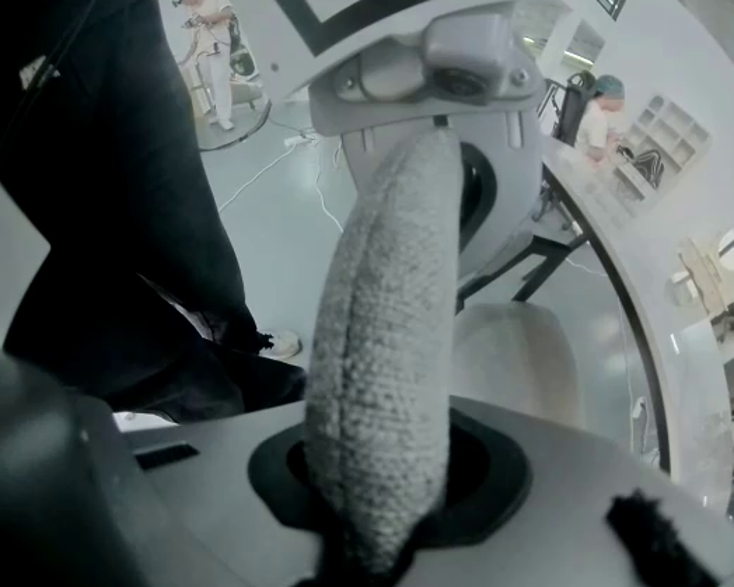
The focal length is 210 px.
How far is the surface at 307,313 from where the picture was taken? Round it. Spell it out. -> Ninety-one centimetres
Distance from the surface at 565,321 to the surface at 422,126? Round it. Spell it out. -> One hundred forty-nine centimetres
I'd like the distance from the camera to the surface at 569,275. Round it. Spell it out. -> One hundred twelve centimetres
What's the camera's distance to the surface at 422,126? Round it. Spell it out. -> Nine centimetres
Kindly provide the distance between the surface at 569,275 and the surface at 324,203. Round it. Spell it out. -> One hundred seventy-nine centimetres
